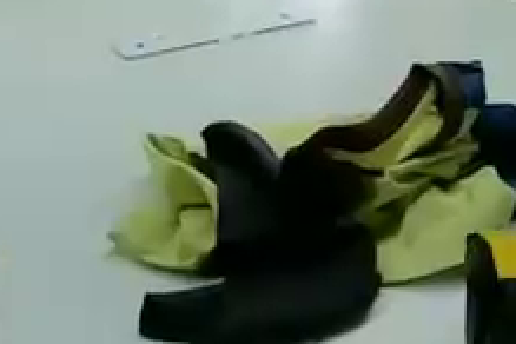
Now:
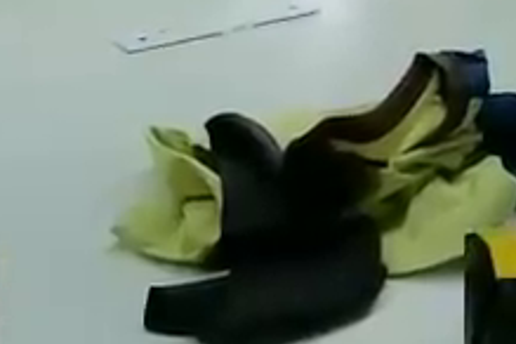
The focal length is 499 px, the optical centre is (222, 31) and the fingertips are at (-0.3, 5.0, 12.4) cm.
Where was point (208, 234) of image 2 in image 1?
[204, 241]
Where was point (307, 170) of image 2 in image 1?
[303, 179]
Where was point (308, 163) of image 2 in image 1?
[305, 172]
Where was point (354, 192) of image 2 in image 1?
[350, 200]
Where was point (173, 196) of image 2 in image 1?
[169, 203]
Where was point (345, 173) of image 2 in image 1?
[341, 181]
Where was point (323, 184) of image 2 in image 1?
[319, 193]
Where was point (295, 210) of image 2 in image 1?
[291, 219]
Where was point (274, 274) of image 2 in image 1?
[270, 282]
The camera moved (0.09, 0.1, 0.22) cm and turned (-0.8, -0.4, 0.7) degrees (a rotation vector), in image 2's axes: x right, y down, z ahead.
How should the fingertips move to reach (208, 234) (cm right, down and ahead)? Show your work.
Match in image 1: (204, 241)
Lens distortion: too large to triangulate
Estimated depth ≈ 26.5 cm
Right of the camera ≈ -0.8 cm
Down from the camera ≈ 11.5 cm
Offset = (right, down, depth) - fingertips = (-0.8, 11.5, 26.5) - (-0.3, 5.0, 12.4) = (-0.5, 6.5, 14.1) cm
Between the fingers? no
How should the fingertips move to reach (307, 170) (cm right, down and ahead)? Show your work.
Match in image 1: (303, 179)
Lens distortion: small
Corrected for the turn = (303, 179) rotated by (0.8, 0.4, -0.7) degrees = (308, 171)
Shift in x = 308 - 307 = 1 px, too small to triangulate
Estimated depth ≈ 26.6 cm
Right of the camera ≈ 4.7 cm
Down from the camera ≈ 7.7 cm
Offset = (right, down, depth) - fingertips = (4.7, 7.7, 26.6) - (-0.3, 5.0, 12.4) = (5.0, 2.7, 14.2) cm
Between the fingers? no
